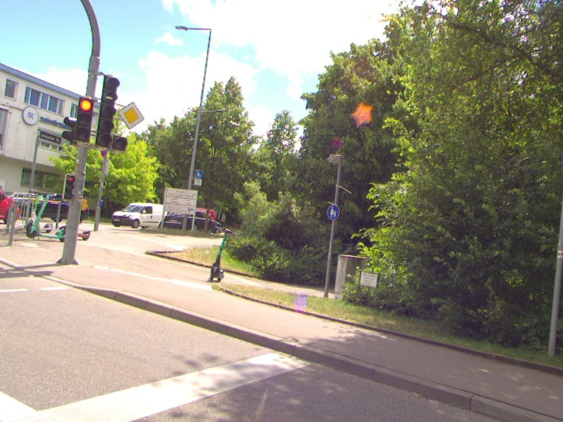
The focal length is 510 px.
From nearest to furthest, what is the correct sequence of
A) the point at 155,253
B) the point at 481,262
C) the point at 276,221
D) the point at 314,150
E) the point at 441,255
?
1. the point at 481,262
2. the point at 441,255
3. the point at 155,253
4. the point at 276,221
5. the point at 314,150

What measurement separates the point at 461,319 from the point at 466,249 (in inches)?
43.2

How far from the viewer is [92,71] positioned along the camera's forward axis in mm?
10303

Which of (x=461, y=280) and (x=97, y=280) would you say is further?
(x=97, y=280)

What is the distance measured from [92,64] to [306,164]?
16005 mm

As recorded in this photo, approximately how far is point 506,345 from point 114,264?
8.11 m

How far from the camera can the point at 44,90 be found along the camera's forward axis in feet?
147

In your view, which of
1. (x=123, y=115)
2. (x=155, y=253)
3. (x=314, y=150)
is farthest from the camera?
(x=314, y=150)

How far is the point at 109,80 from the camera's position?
33.6ft

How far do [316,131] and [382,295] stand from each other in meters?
13.4

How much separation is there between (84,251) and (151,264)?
5.39ft

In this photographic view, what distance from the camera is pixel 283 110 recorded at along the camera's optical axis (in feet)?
120

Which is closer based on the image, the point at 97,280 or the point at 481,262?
the point at 481,262

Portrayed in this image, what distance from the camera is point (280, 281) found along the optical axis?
19.5 m

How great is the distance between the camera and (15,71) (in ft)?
138

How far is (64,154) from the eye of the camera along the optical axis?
155ft

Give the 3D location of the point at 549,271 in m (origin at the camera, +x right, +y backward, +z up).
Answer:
(4.04, -7.54, -0.88)

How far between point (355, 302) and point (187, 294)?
526 cm

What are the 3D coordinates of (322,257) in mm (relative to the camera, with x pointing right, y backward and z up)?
(1665, -20728, -1809)

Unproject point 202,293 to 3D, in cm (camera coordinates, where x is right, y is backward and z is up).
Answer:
(-143, -934, -143)

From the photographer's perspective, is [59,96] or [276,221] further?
[59,96]

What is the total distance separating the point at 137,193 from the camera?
154ft

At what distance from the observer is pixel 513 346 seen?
7.95m
